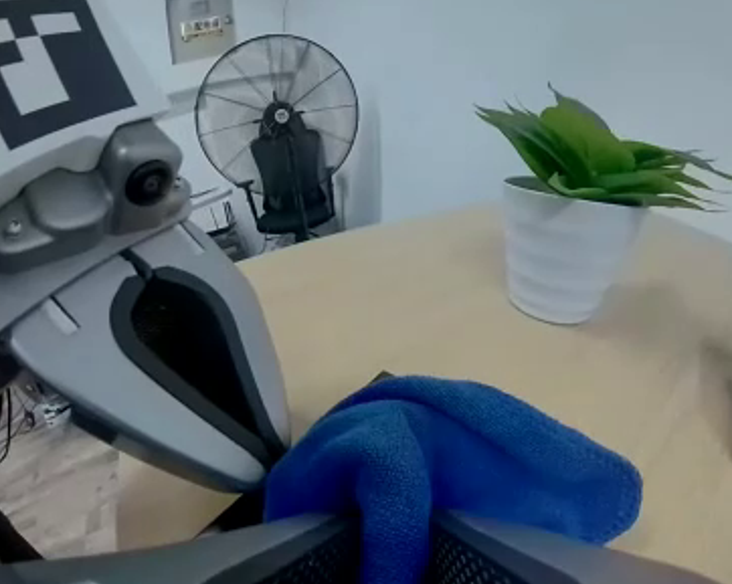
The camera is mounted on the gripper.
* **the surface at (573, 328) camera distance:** 0.203 metres.
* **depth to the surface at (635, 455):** 0.102 metres.
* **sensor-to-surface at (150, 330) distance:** 0.113 metres.
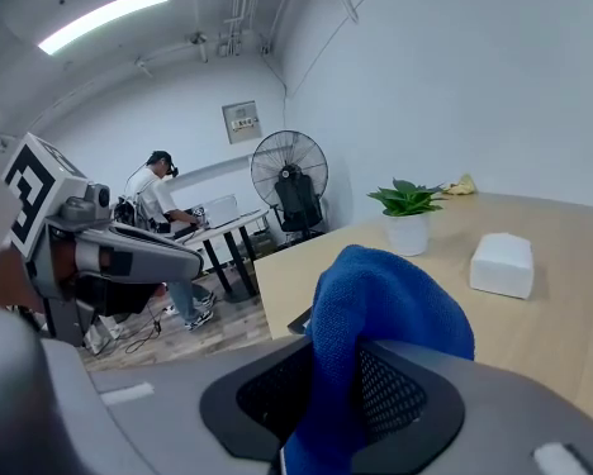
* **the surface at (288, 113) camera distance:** 2.654 metres.
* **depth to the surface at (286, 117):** 2.702 metres.
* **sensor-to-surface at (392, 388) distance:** 0.059 metres.
